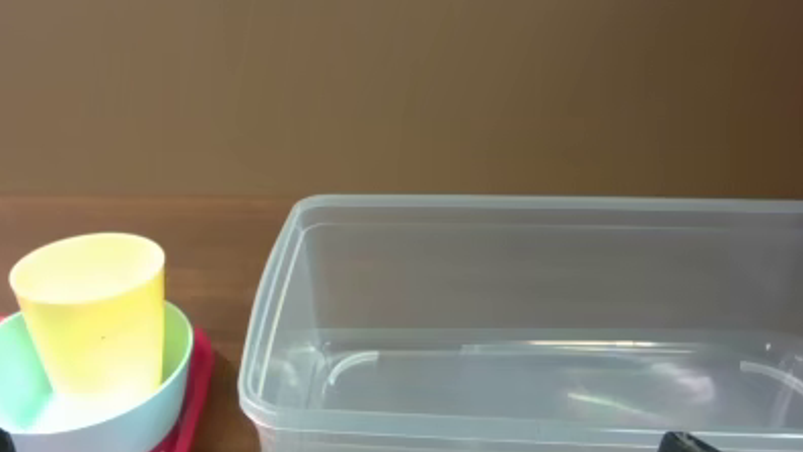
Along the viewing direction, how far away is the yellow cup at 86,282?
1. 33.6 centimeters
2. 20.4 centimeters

1

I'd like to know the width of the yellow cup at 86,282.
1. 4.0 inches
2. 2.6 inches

2

